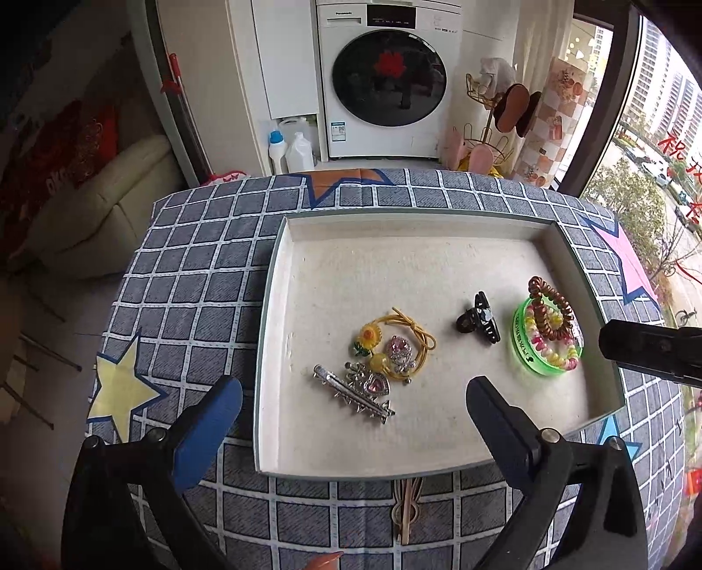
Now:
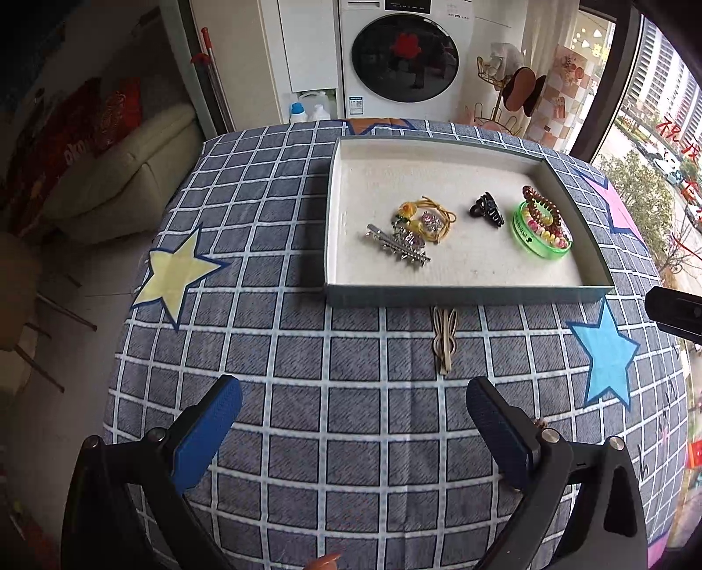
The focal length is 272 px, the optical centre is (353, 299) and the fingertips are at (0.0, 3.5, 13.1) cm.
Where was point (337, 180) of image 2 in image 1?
[280, 286]
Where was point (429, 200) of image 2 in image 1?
[400, 314]
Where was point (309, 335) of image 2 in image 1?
[254, 496]
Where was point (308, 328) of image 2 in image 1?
[252, 488]
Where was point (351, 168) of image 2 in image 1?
[304, 257]
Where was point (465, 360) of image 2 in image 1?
[428, 525]
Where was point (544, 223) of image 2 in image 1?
[551, 328]
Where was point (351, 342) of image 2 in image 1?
[299, 509]
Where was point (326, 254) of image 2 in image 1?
[257, 418]
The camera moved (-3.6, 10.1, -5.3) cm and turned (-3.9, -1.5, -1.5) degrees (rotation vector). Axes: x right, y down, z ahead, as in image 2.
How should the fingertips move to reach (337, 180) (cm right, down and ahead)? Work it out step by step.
In image 1: (280, 286)
Lens distortion: too large to triangulate
Depth ≈ 27.6 cm
Right of the camera ≈ -1.8 cm
Down from the camera ≈ -13.1 cm
Offset = (right, down, depth) - fingertips = (-1.8, -13.1, 27.6) - (0.0, 3.5, 13.1) = (-1.8, -16.6, 14.5) cm
Would the fingertips close on that exact spot? no
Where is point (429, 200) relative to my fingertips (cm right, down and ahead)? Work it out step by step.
In image 1: (400, 314)
Lens distortion: too large to triangulate
Depth ≈ 25.7 cm
Right of the camera ≈ 7.7 cm
Down from the camera ≈ -10.2 cm
Offset = (right, down, depth) - fingertips = (7.7, -10.2, 25.7) - (0.0, 3.5, 13.1) = (7.7, -13.7, 12.6) cm
Would the fingertips close on that exact spot? no
